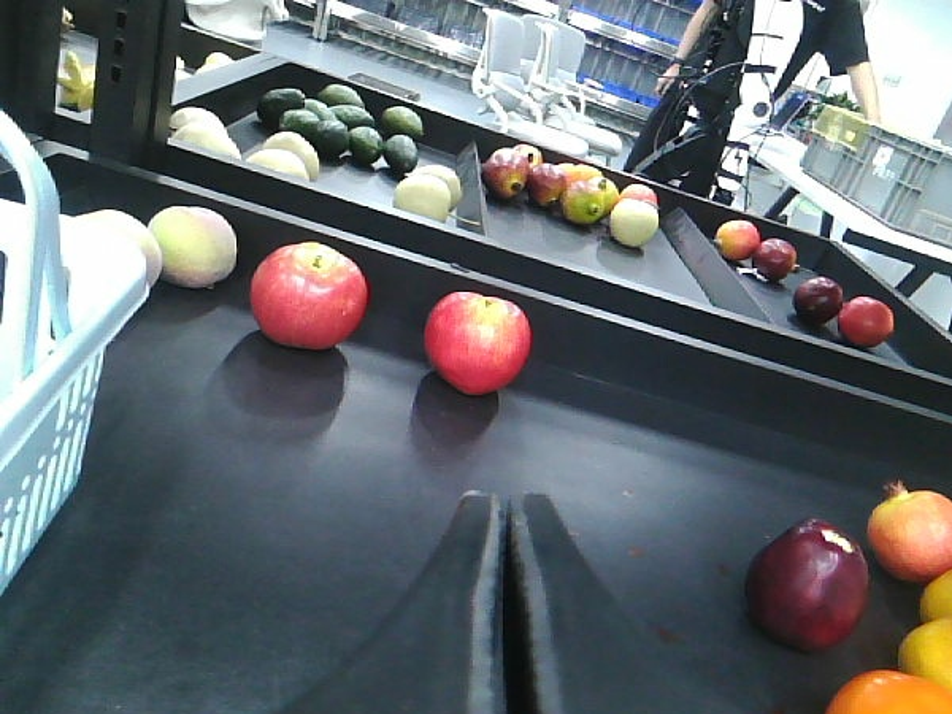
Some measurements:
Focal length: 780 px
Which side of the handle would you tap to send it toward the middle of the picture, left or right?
Left.

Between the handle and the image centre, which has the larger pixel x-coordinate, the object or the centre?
The centre.

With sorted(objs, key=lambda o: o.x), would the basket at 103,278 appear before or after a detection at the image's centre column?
Before.

